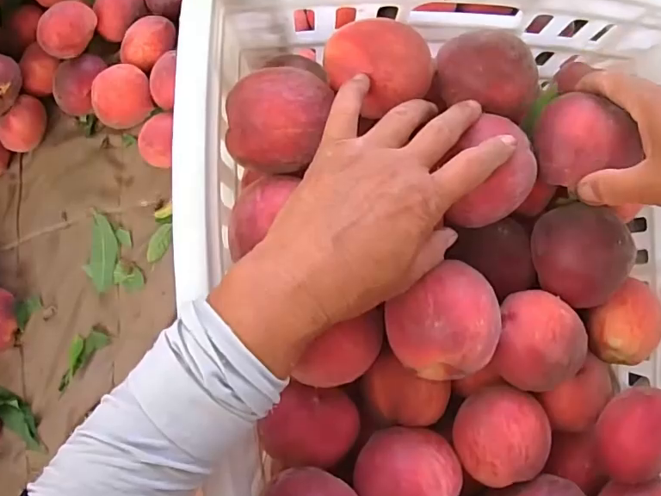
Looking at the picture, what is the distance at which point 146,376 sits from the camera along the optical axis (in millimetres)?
226

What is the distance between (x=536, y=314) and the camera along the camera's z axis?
308 mm

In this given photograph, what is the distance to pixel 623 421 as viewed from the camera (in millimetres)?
299

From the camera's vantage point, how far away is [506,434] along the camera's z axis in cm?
31.0

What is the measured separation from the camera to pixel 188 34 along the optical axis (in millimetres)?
275

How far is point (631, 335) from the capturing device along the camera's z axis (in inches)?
12.68

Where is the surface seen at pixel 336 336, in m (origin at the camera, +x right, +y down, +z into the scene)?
(0.003, 0.051, 0.306)

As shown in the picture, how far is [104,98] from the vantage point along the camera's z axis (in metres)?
0.515

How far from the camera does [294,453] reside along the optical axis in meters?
0.325

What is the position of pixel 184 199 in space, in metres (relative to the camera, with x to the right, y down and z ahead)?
(-0.077, -0.027, 0.270)

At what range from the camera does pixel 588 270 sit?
31.4 centimetres

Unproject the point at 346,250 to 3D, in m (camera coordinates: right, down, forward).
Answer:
(0.007, 0.001, 0.248)
